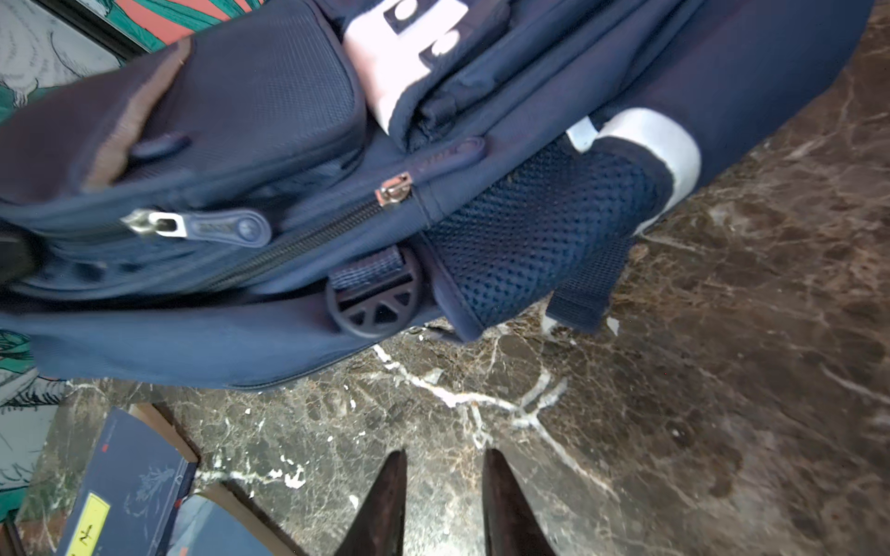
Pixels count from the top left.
wrist-cam TCP alignment to the bag at (239, 228) ... left: 2.4 inches; up: 2.3 inches
gripper nearer the book at (140, 470) vs the yellow label at (94, 514) ... the book
fingertips to the bag at (239, 228) along approach axis ... 1.3 inches
